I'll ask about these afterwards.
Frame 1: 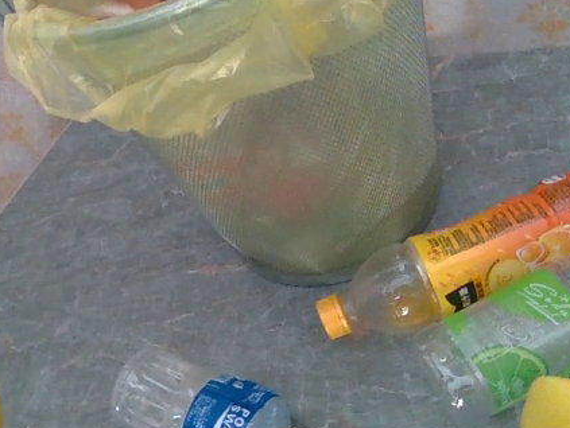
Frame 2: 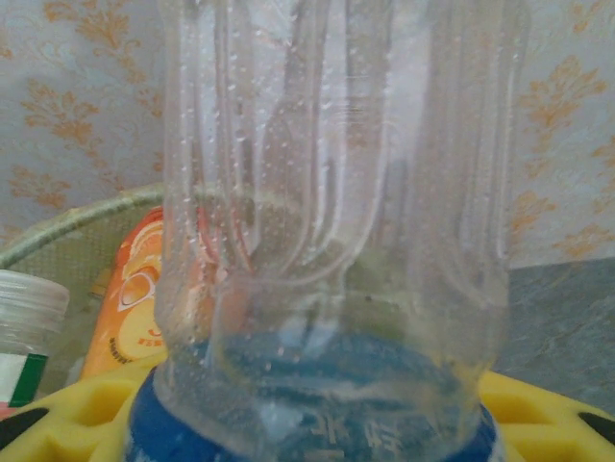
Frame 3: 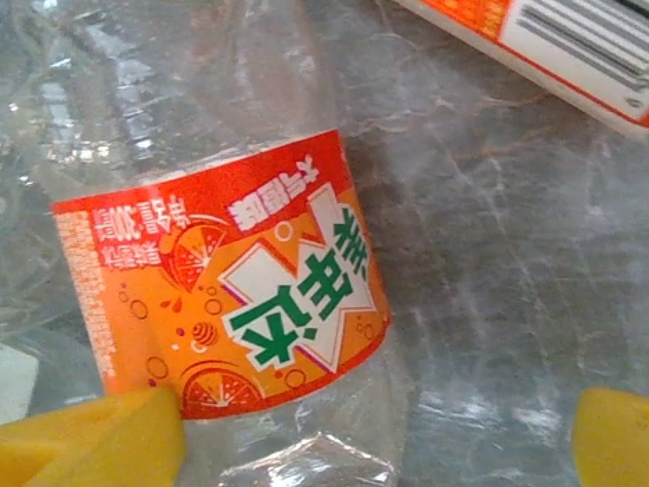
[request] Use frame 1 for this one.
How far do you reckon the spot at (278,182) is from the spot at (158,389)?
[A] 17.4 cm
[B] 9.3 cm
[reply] A
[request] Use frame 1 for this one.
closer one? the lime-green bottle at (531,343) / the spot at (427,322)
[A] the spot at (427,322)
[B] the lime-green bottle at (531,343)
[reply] B
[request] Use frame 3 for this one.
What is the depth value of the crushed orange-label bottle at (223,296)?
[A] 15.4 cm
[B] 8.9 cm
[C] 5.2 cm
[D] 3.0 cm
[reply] B
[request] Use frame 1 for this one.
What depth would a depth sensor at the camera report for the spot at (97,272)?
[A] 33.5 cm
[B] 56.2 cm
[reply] B
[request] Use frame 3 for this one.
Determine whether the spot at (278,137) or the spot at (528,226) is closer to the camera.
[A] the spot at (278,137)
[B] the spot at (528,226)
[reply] A
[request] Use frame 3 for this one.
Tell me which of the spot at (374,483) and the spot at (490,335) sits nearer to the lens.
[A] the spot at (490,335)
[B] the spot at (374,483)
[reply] B
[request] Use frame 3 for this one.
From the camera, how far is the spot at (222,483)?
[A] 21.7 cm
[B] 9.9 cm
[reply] B
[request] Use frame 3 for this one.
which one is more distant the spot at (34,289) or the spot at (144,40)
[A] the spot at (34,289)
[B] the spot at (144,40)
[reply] A
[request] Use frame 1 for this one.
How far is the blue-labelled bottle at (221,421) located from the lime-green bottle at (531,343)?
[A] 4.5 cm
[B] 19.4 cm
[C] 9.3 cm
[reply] B
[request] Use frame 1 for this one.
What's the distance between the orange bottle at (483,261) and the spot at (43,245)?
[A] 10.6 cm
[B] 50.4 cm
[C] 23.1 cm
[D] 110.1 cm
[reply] B
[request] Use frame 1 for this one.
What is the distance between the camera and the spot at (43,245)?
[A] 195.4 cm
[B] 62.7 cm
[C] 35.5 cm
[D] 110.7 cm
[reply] B
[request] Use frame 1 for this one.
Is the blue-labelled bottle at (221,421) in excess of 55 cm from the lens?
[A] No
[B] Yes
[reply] A
